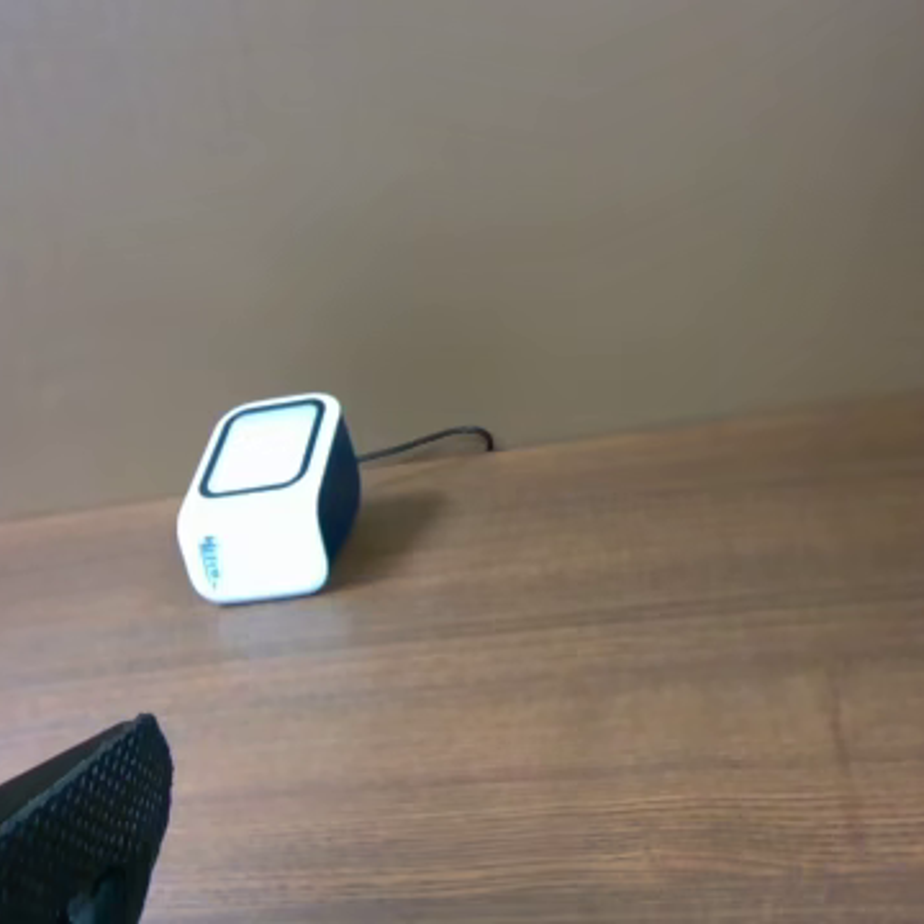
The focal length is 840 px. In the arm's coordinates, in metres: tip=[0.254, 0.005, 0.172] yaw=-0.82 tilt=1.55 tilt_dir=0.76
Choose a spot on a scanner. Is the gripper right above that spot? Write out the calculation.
Scanner: pixel (268, 501)
Spot straight below the gripper: below the image
Error right in the image ~ -0.206 m
Error up in the image ~ 0.357 m
Image right, in the arm's axes = (cos(yaw), sin(yaw)) = (cos(-0.82), sin(-0.82)) = (0.682, -0.731)
Image up, in the arm's axes = (-sin(yaw), cos(yaw)) = (0.731, 0.682)
Move = error right * image right + error up * image up = -0.206 * (0.682, -0.731) + 0.357 * (0.731, 0.682) = (0.120, 0.394) m
Target = tip + move = (0.254, 0.005) + (0.120, 0.394) = (0.374, 0.399) m
Distance to move = sqrt(0.120**2 + 0.394**2) = 0.412 m
Lined up (within 0.02 m)? 0.412 >= 0.02, so no
